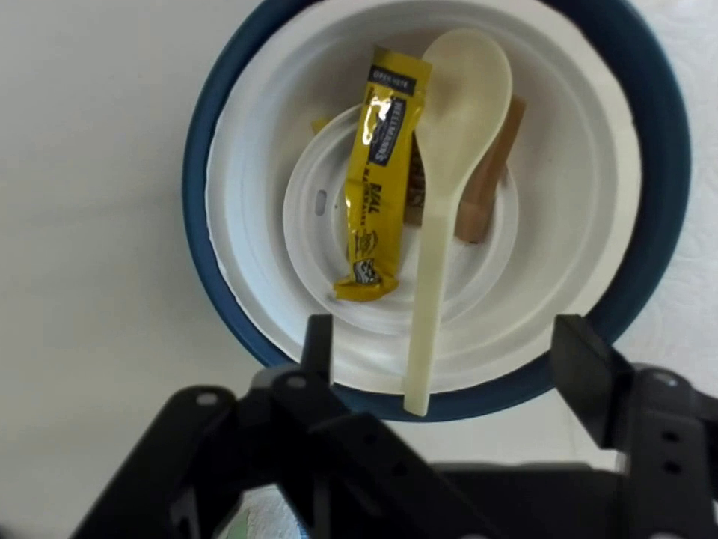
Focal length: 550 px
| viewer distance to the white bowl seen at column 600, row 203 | 20.4 centimetres |
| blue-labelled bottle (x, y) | not in the image |
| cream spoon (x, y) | column 438, row 212 |
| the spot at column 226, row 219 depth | 20.1 centimetres |
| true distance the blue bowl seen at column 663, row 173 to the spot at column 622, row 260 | 3.4 centimetres |
